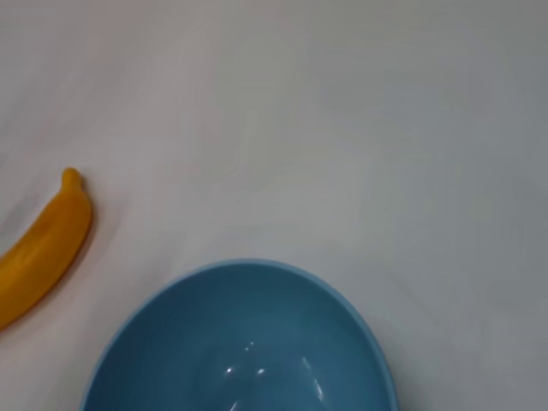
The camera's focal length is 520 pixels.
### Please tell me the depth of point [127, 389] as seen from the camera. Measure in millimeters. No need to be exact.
253

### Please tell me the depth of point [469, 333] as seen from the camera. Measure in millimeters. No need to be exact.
274

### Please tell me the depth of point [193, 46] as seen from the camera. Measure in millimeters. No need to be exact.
442

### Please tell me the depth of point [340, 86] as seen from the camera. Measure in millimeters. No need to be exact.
376

